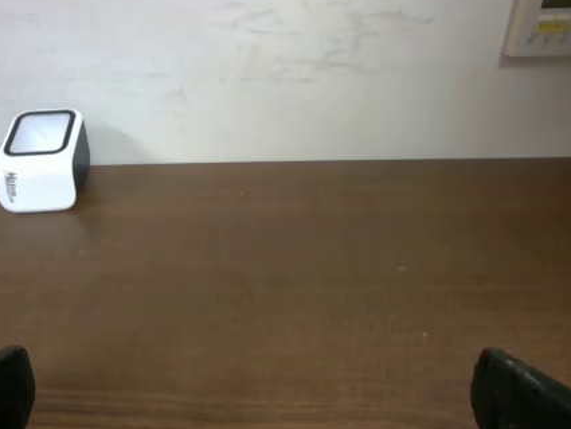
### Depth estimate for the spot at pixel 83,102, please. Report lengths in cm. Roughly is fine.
Roughly 57 centimetres from the viewpoint.

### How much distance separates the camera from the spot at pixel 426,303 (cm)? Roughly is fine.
I'd say 37 centimetres.

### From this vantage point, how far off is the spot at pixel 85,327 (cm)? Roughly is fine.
The spot at pixel 85,327 sits about 34 centimetres away.

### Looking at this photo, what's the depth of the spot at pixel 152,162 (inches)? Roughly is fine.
Roughly 24 inches from the viewpoint.

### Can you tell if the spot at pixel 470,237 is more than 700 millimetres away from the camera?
nope

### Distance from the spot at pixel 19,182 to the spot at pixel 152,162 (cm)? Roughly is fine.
Straight line: 19 centimetres.

